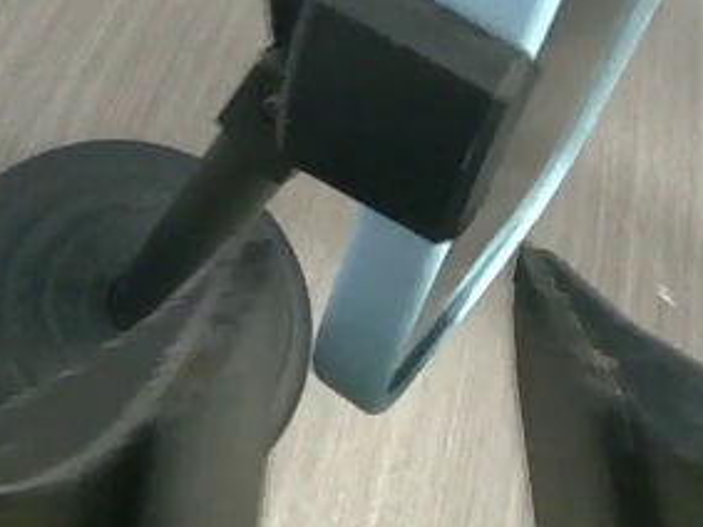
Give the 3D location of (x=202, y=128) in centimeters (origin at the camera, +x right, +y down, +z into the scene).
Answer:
(-5.0, -4.6, 33.2)

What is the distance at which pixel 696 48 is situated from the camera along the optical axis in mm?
463

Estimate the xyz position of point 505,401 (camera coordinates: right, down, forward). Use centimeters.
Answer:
(5.4, 4.7, 34.3)

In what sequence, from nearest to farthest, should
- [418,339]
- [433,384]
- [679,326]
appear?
1. [418,339]
2. [433,384]
3. [679,326]

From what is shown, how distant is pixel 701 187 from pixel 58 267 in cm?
28.1

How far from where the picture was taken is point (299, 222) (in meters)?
0.335

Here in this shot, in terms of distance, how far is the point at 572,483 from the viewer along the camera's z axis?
11.9 cm

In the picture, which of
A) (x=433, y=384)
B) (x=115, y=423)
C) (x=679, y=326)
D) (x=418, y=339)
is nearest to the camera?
(x=115, y=423)

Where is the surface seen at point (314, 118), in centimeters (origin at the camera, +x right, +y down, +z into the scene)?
(-0.4, -1.5, 9.8)

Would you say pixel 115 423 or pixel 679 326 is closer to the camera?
pixel 115 423

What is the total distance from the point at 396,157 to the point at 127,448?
36 mm

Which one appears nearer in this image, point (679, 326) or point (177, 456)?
point (177, 456)

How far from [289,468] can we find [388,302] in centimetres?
19.8

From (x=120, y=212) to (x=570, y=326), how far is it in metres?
0.200

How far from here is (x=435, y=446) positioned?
32.7 cm

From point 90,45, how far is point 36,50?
18 mm

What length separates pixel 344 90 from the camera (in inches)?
3.72

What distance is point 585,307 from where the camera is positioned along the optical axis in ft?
0.376

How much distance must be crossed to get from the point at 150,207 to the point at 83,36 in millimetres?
71

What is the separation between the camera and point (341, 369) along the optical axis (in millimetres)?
127

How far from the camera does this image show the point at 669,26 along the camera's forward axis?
0.460 m

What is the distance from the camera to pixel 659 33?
455mm
